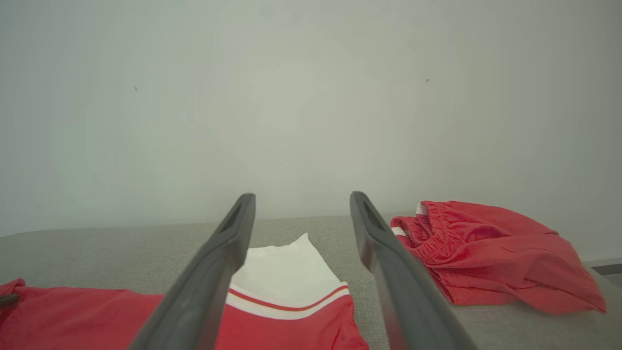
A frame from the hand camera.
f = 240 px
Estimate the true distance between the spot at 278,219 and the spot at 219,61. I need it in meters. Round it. 0.33 m
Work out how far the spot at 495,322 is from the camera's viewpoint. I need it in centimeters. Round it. 21 cm
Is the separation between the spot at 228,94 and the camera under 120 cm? yes
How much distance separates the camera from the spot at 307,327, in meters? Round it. 0.21 m
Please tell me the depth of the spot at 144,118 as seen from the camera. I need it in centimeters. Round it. 51 cm
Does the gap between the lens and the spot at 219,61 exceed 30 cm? yes
